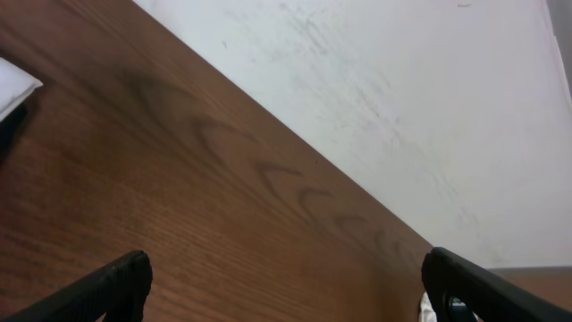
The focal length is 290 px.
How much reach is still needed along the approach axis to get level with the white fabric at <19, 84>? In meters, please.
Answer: Approximately 0.134 m
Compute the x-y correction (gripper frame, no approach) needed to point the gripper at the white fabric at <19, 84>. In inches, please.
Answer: 7.5 in left, 1.3 in up
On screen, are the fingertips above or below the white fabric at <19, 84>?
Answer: Below
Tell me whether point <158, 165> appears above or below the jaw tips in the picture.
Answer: Above
